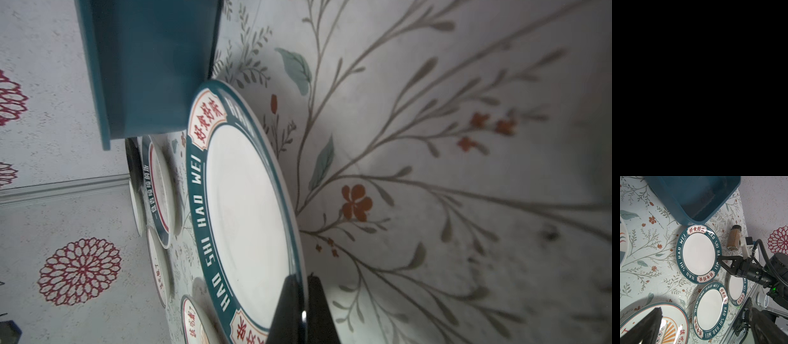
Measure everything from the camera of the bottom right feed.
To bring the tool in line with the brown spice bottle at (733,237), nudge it right.
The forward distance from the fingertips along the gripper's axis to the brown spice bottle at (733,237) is 34.3 centimeters.
